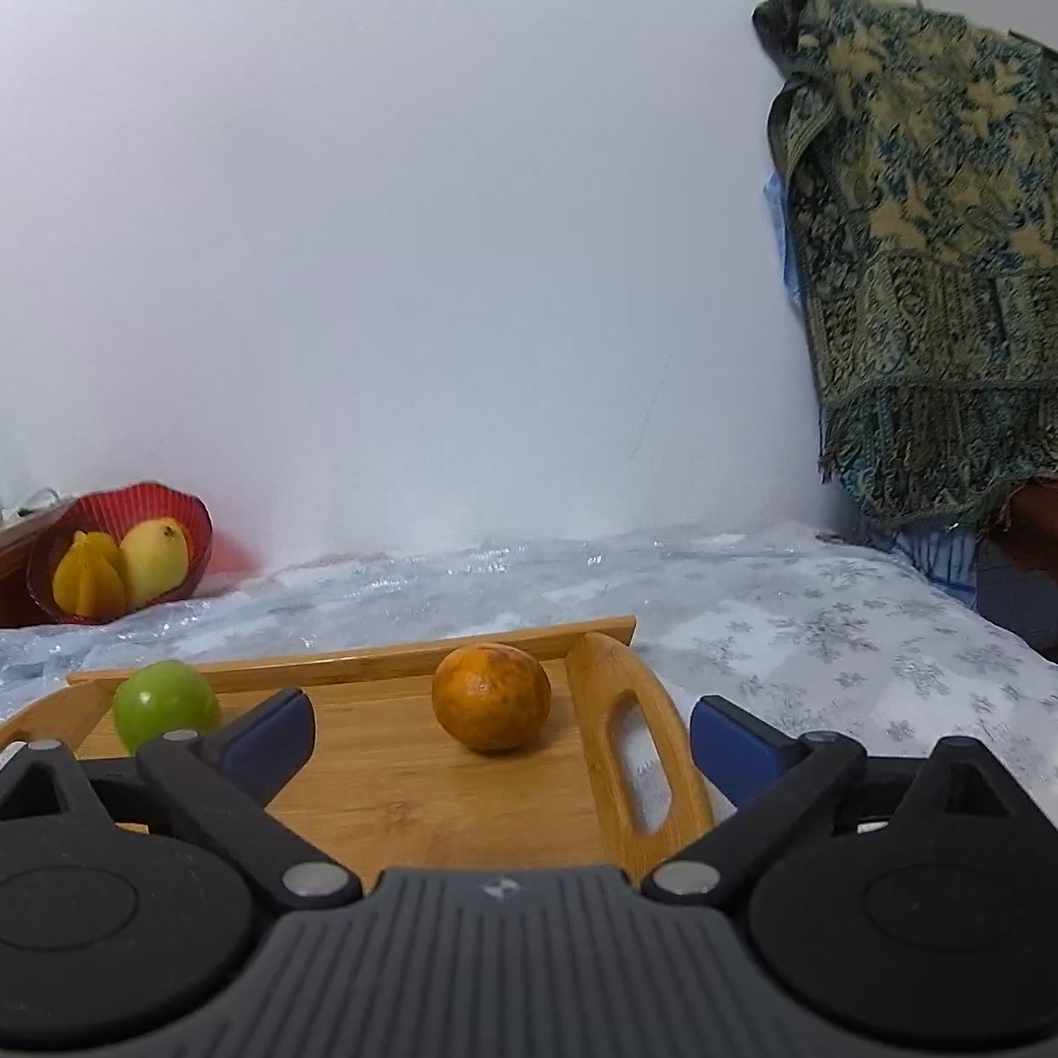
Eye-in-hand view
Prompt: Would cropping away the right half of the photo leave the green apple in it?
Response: Yes.

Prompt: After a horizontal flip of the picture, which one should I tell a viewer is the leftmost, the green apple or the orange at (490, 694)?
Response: The orange.

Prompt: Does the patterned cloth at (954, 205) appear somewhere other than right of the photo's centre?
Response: No.

